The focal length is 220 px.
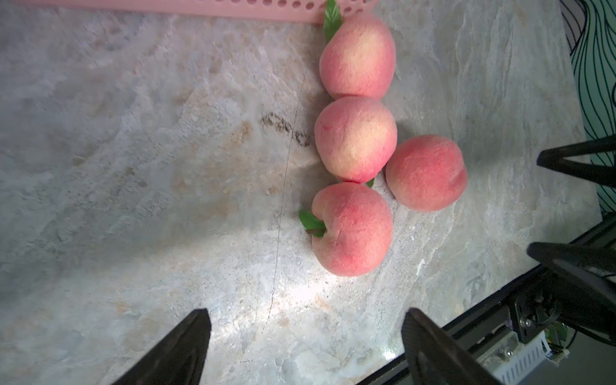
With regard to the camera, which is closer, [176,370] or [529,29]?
[176,370]

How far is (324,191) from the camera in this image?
7.90 inches

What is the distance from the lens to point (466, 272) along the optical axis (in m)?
0.302

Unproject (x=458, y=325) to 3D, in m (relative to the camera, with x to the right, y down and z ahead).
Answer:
(0.207, 0.163, 0.289)

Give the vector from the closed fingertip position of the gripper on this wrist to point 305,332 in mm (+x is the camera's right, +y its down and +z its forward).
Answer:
(1, 83, 131)

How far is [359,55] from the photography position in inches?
7.39

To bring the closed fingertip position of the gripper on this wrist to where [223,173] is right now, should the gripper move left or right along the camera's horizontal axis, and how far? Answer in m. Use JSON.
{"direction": "left", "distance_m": 0.077}

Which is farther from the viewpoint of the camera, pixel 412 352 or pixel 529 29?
pixel 529 29

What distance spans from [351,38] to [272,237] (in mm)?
185

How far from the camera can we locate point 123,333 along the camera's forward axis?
174mm

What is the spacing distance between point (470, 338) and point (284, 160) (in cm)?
33.8

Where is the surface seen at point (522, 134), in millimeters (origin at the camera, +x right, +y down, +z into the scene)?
(366, -97, 361)

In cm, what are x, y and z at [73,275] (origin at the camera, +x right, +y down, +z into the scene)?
(-17.7, 5.7, 16.5)

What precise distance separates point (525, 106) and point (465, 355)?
0.483m

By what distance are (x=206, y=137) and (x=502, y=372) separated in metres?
0.481

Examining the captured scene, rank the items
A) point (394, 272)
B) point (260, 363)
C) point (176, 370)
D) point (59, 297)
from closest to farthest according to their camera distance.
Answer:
point (176, 370), point (59, 297), point (260, 363), point (394, 272)

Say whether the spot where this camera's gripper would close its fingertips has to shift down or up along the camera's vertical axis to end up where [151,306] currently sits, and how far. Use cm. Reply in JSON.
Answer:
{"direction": "down", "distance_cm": 3.7}

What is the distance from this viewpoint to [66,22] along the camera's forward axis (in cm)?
17.0

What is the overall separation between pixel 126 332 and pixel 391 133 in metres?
0.270

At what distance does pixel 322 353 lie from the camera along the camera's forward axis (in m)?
0.230

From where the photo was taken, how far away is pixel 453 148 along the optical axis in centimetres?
21.1

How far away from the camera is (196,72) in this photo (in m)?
0.200

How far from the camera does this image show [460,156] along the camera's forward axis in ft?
0.704

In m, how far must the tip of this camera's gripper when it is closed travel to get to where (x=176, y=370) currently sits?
0.049

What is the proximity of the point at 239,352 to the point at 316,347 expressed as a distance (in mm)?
79

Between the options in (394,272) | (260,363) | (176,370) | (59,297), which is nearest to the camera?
(176,370)

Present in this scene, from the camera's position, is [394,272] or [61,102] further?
[394,272]
